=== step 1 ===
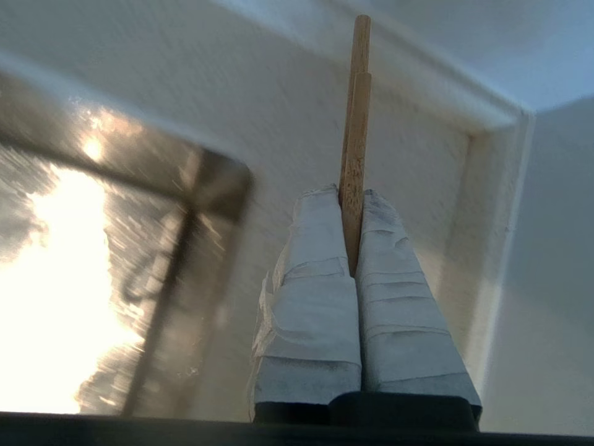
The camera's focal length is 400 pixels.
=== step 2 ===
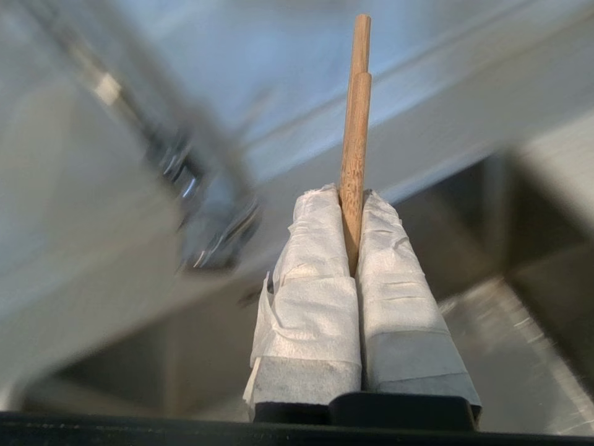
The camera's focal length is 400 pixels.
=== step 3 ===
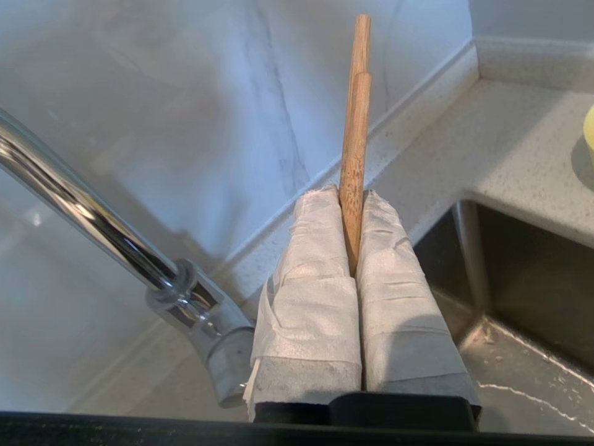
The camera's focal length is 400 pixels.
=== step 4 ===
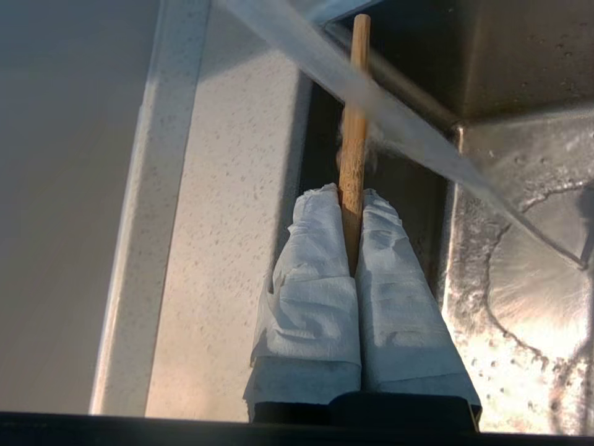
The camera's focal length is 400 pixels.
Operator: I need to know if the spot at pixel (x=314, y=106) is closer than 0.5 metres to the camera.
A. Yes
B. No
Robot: A.
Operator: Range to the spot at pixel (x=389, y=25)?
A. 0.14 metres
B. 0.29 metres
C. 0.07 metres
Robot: B.
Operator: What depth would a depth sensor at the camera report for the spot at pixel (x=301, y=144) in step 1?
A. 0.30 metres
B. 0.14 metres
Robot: A.
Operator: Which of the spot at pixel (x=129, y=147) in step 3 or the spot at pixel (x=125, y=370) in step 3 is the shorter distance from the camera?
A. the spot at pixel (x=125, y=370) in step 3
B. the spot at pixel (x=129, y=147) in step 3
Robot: B.
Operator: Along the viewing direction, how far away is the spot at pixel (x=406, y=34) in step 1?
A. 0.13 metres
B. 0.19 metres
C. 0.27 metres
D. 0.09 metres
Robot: C.
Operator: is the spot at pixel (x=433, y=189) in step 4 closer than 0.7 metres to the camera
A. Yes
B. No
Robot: A.
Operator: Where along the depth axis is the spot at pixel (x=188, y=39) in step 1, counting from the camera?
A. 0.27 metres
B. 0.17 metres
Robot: A.
